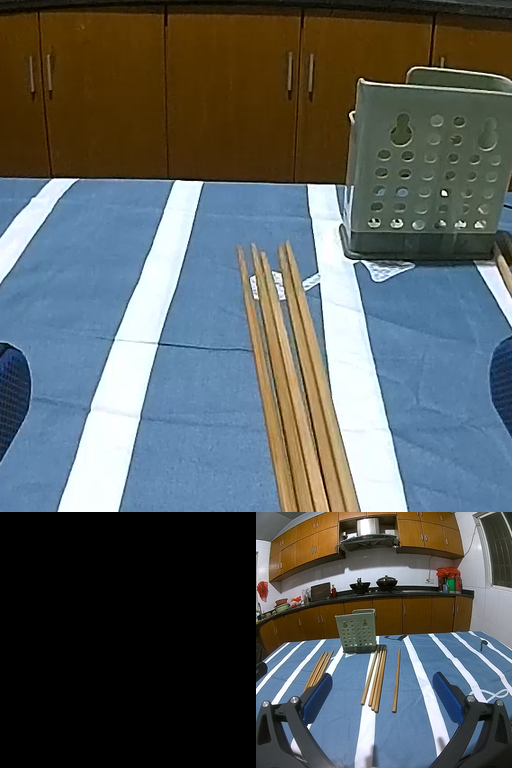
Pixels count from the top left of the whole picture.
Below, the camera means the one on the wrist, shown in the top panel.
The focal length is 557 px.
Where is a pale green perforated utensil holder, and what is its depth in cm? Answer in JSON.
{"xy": [430, 176], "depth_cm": 42.1}
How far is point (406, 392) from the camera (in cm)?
30.4
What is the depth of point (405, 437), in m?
0.270
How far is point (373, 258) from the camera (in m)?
0.448
